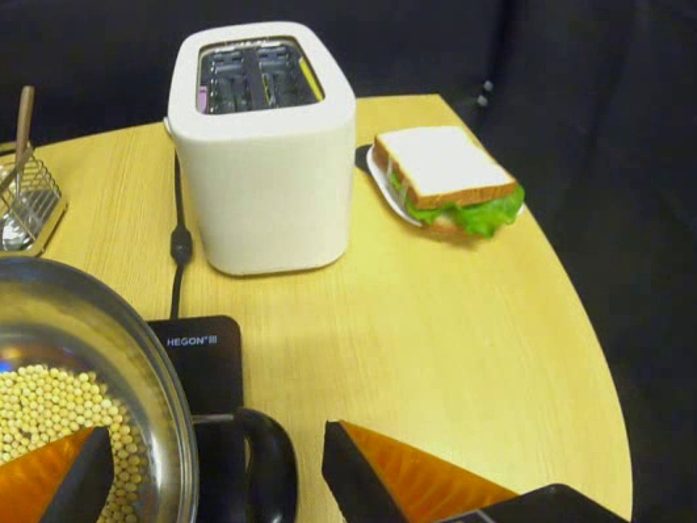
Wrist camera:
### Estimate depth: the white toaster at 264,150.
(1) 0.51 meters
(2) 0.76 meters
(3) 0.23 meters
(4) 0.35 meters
(3) 0.23 meters

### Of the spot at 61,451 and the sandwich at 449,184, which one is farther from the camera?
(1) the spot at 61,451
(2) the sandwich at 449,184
(2) the sandwich at 449,184

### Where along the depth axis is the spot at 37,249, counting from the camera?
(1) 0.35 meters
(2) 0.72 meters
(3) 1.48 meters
(1) 0.35 meters

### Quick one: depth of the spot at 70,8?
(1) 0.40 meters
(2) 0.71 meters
(1) 0.40 meters

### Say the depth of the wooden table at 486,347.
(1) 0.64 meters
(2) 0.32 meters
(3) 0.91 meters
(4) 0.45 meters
(2) 0.32 meters

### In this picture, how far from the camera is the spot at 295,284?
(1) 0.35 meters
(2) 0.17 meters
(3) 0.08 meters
(1) 0.35 meters

